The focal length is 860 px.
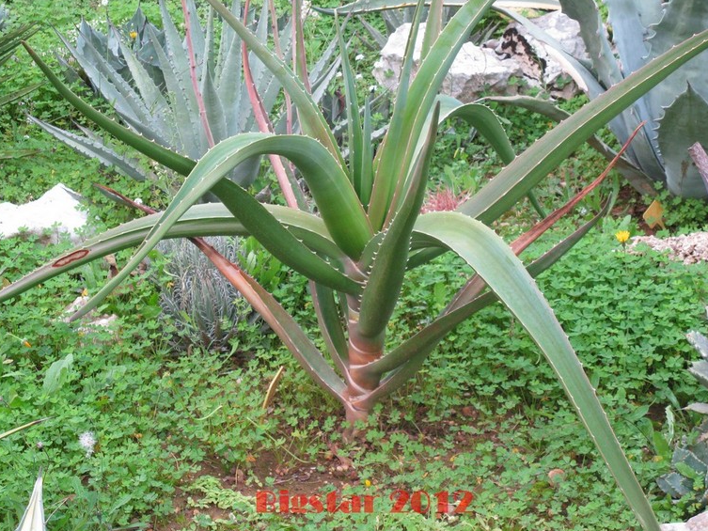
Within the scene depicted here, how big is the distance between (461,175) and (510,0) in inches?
38.0

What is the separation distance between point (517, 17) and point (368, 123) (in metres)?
1.75

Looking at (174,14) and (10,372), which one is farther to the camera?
(174,14)

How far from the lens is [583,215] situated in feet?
12.8

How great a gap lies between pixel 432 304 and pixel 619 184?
4.88ft

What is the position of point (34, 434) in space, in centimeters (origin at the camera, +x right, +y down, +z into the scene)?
(-89, 47, 240)

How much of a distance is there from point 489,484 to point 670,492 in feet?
1.54

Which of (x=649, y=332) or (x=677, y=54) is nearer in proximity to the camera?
(x=677, y=54)

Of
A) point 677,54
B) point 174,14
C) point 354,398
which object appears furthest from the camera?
point 174,14

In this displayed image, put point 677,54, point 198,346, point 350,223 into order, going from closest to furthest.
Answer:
point 677,54
point 350,223
point 198,346

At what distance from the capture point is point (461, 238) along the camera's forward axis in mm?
1766

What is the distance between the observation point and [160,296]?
327cm

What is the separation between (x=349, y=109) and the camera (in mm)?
2358

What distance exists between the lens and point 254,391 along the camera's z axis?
2.80m

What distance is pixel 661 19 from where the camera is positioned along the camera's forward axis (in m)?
3.54

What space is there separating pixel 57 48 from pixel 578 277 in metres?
3.94

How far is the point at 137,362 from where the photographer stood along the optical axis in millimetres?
2934

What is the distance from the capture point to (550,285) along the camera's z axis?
3.06 meters

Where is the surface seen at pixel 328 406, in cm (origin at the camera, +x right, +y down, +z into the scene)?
(-8, 45, 272)

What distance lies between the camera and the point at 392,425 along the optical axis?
2.66 m

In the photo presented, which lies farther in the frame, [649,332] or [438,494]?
[649,332]

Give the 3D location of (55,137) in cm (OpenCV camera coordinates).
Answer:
(-160, -68, 458)

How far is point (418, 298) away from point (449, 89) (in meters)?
1.99
